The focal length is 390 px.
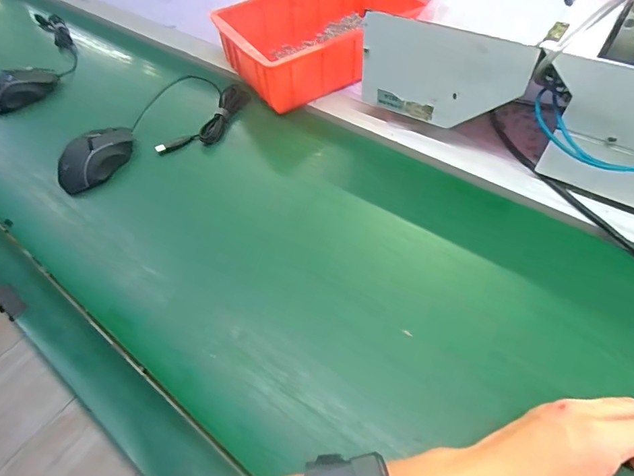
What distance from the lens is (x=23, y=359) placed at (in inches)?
49.64

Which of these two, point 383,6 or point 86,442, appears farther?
point 86,442

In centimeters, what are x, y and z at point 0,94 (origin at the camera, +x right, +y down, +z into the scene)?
(-51.4, -23.2, 62.2)

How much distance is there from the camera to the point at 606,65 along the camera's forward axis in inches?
14.56

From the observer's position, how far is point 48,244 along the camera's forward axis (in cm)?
50.0

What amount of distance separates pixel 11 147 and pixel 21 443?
93.0 centimetres

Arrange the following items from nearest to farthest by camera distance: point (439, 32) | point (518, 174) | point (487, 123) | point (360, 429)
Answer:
point (360, 429) < point (439, 32) < point (518, 174) < point (487, 123)

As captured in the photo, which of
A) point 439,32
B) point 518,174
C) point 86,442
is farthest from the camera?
point 86,442

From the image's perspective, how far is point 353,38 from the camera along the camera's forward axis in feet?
1.873

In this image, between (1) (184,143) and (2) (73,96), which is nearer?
(1) (184,143)

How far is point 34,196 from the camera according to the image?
20.73 inches

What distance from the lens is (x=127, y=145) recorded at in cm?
57.2

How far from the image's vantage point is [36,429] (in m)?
1.144

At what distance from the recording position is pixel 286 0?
0.685 meters

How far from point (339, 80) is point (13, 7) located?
3.685 ft

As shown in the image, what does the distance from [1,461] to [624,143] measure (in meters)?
1.638

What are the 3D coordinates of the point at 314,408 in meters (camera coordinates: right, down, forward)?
(-0.003, 0.152, 0.348)

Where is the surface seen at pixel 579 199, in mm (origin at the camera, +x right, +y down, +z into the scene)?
(304, -45, 462)

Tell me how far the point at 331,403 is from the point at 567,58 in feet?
1.280

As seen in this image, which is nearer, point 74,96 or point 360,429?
point 360,429

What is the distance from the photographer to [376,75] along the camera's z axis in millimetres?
517

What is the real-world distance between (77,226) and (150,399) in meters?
0.275

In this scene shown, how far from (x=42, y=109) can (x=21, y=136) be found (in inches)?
2.50
